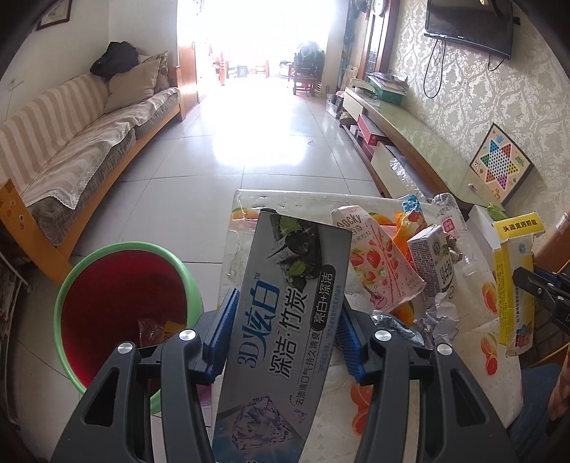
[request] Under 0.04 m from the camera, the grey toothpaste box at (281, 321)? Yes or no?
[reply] No
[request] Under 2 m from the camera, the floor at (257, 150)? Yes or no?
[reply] Yes
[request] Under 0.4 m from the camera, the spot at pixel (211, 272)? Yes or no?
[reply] No
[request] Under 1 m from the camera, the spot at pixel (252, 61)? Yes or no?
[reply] No
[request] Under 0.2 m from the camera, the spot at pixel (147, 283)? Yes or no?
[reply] No
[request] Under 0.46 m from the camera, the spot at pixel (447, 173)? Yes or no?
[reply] No
